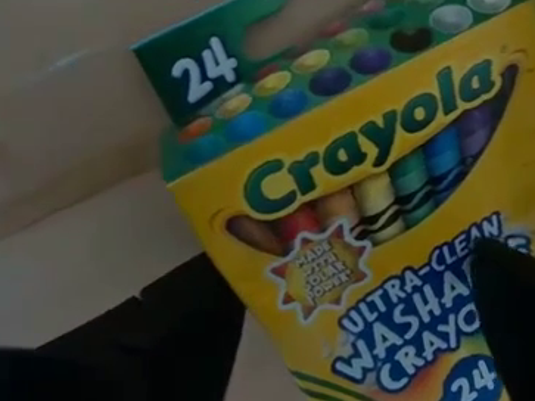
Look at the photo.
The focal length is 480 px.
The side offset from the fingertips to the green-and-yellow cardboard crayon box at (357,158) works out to 4 millimeters left.
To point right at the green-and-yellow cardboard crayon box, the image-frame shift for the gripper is up.
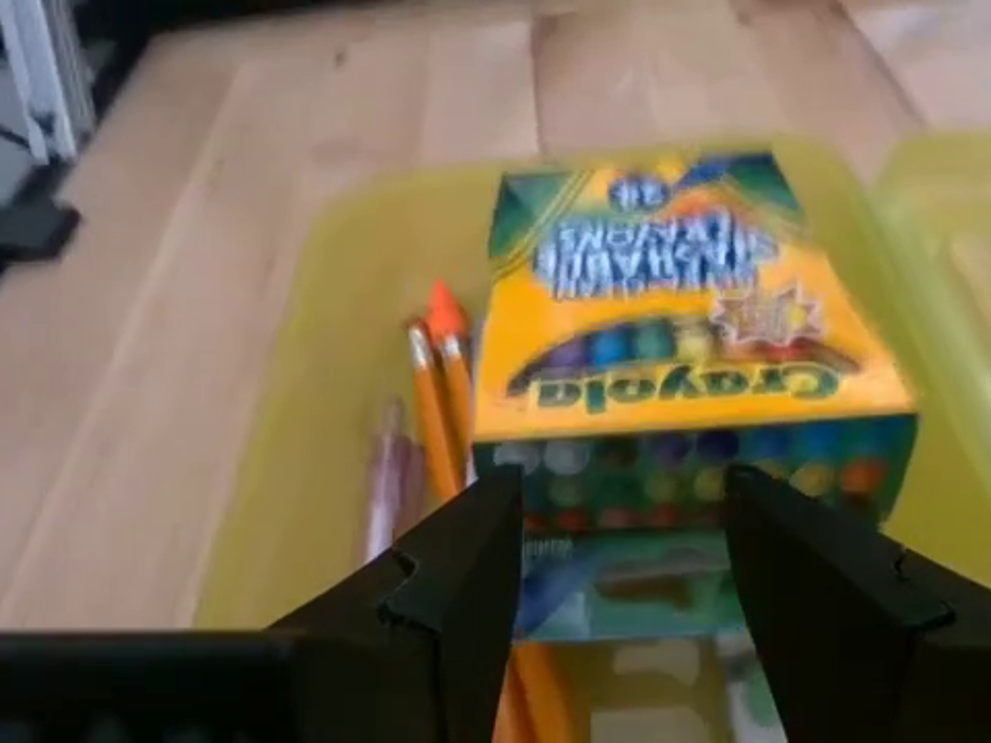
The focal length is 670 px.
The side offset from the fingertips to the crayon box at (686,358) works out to 10 millimeters right.
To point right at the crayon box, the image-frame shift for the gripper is up.
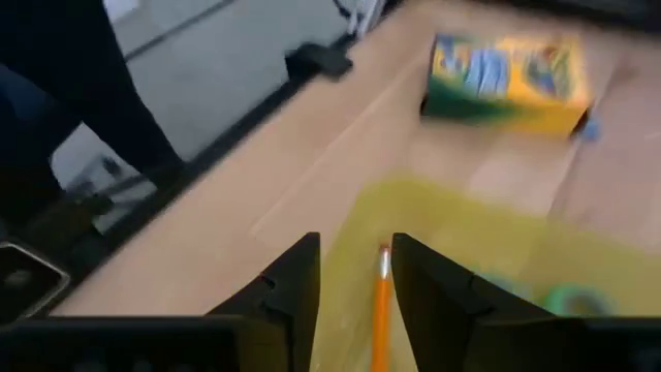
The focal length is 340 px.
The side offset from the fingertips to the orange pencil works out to 16 millimeters right.
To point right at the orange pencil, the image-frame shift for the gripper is down.
